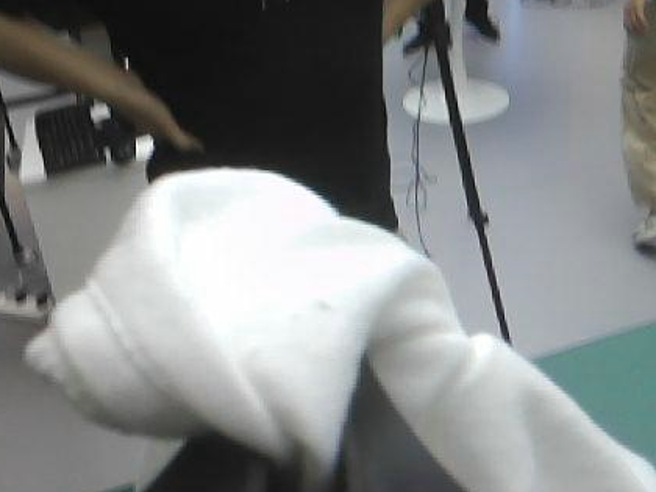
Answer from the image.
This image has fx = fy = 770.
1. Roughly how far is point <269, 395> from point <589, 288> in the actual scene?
7.6 feet.
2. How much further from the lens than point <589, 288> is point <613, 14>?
7.0 feet.
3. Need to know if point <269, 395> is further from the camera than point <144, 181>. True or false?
False.
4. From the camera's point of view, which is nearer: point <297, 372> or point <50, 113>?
Point <297, 372>.
